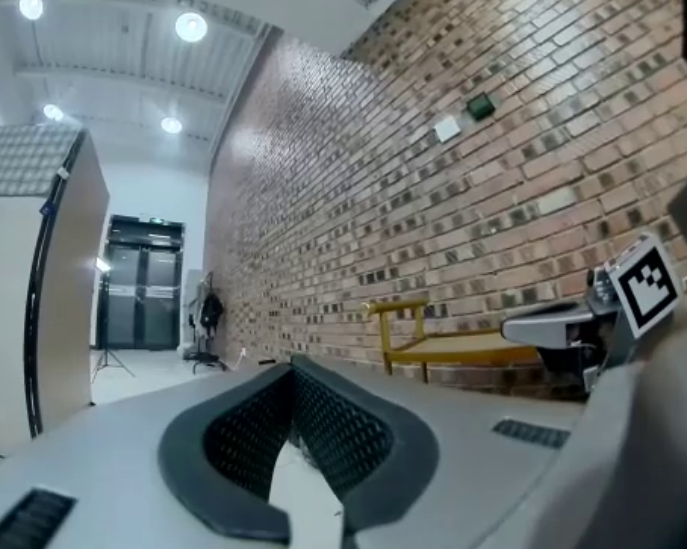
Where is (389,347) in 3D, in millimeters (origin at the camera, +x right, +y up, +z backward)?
(121, -187, -594)

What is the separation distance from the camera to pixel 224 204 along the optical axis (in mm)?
3394

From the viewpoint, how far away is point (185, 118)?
398.6 centimetres

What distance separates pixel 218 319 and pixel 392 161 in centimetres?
322.6

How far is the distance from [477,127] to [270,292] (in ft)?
5.879

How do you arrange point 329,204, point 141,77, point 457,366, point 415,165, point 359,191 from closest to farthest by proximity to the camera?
point 457,366 < point 415,165 < point 359,191 < point 329,204 < point 141,77

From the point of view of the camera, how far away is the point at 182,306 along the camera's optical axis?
4.352m

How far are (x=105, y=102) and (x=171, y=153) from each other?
2.196 meters

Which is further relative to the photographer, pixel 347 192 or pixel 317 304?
pixel 317 304

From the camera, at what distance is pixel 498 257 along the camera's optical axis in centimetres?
71.2

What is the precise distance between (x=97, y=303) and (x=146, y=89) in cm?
482.1

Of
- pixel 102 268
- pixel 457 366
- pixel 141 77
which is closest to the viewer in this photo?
pixel 457 366

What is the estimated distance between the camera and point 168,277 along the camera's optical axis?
426.1 centimetres

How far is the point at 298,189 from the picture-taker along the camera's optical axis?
162.4cm

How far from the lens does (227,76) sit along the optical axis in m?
3.393

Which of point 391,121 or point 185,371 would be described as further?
point 185,371

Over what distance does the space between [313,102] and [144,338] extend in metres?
5.428

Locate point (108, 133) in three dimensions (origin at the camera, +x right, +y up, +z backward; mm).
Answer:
(-5802, 3518, -3142)

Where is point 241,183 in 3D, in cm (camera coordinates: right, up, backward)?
(-138.0, 125.6, -276.1)

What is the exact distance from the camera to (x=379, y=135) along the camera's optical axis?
3.478 ft

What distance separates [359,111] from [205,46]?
4485mm

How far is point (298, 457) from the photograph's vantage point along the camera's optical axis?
1.017m

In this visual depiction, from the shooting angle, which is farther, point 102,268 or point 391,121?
point 102,268
